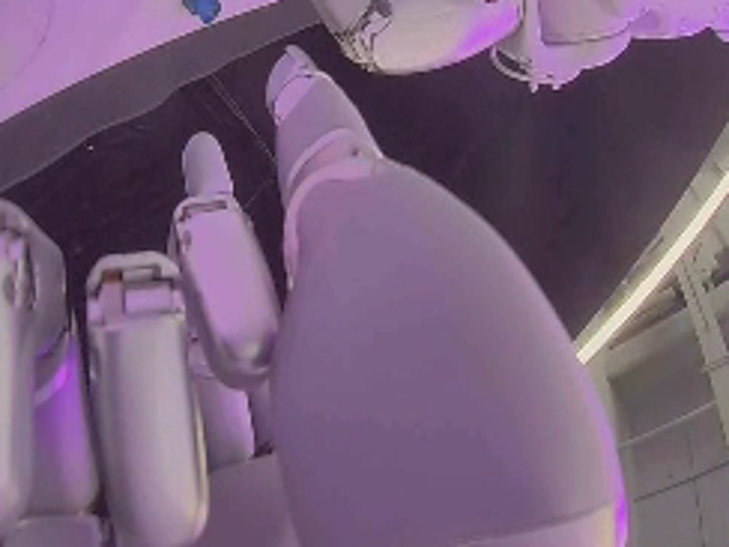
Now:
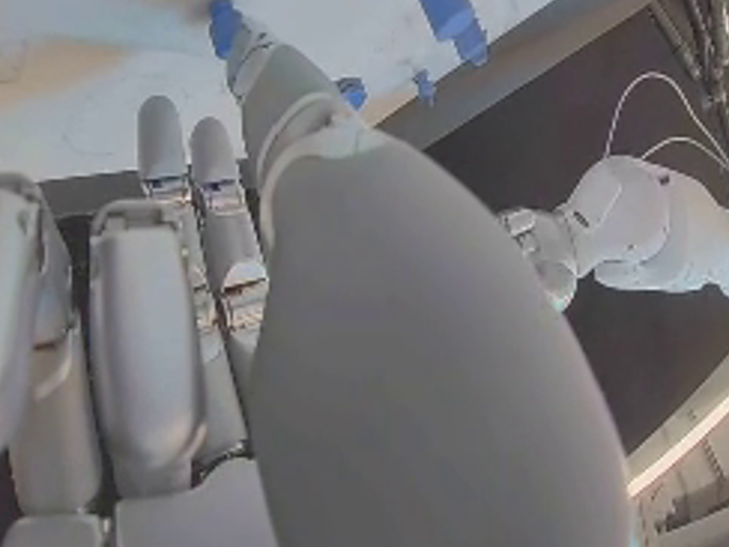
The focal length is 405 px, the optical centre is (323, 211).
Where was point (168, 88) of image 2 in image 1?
out of view
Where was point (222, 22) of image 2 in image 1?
out of view
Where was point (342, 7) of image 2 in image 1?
out of view
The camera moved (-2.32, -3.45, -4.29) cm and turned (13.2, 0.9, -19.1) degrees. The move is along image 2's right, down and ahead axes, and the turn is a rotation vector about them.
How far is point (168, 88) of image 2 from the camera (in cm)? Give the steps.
In image 1: out of view, so can't triangulate
Depth ≈ 18.7 cm
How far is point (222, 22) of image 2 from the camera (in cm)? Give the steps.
In image 1: out of view, so can't triangulate
Depth ≈ 12.3 cm
